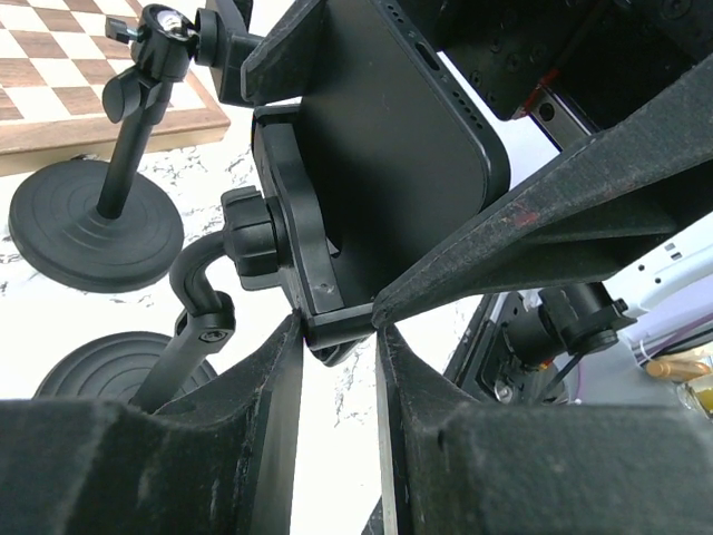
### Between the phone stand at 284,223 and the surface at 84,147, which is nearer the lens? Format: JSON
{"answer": "phone stand at 284,223"}

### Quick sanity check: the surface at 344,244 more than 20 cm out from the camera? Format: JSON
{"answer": false}

